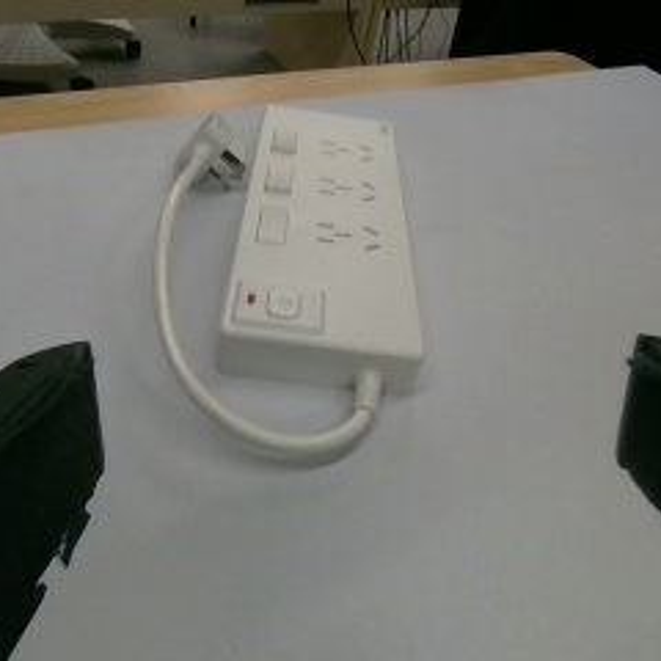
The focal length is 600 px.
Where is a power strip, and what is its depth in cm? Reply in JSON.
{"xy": [320, 320], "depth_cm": 25.1}
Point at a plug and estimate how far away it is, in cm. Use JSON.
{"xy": [210, 141], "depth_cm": 33.4}
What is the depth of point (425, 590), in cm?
20.1
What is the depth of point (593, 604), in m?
0.20
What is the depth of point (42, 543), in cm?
7.5
